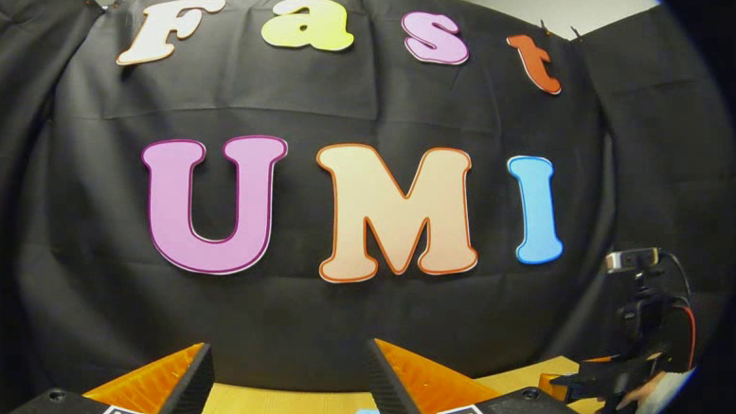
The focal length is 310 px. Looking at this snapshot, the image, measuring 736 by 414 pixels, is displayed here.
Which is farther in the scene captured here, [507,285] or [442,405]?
[507,285]

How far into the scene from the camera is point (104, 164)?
1.584 feet

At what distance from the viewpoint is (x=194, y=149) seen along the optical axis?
0.53 meters

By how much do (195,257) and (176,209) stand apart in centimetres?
11.5

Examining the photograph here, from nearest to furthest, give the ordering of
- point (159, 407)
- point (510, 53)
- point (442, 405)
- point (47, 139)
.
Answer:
point (159, 407)
point (442, 405)
point (47, 139)
point (510, 53)

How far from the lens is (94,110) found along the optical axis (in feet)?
1.66

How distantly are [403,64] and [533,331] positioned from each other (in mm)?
828

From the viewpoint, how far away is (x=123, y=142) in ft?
1.66

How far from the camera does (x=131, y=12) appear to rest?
2.018 feet

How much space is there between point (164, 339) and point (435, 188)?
2.233ft

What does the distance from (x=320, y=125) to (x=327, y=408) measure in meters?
0.67

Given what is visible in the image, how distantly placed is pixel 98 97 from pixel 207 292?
675mm

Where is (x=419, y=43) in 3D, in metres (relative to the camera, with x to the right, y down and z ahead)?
(0.175, -0.517, 0.735)

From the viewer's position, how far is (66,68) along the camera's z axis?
0.49m

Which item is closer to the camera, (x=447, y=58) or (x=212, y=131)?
(x=212, y=131)

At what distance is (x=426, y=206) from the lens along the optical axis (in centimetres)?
60.0

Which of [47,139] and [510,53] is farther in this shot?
[510,53]

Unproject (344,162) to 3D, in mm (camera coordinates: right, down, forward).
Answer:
(-44, -99, 587)

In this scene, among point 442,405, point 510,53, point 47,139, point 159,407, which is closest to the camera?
point 159,407

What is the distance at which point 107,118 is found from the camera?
1.684 feet

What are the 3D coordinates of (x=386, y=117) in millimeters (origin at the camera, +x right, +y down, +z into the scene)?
(49, -221, 645)

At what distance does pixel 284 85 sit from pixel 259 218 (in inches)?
13.81

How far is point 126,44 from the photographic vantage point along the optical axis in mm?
581
